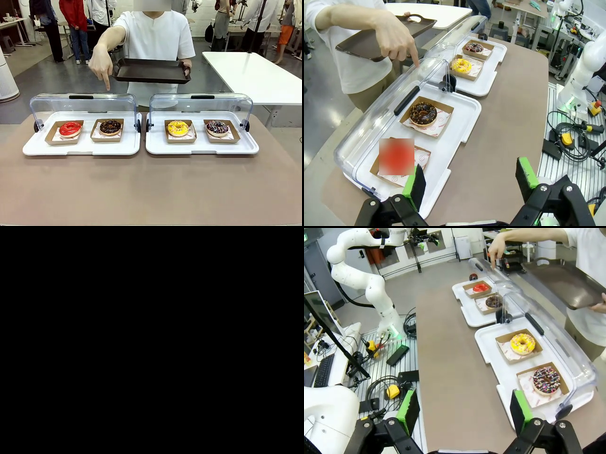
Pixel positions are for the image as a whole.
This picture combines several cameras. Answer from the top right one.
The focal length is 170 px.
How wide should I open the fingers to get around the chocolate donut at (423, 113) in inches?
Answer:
Approximately 3.6 in
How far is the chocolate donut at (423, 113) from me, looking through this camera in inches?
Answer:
Approximately 22.4 in
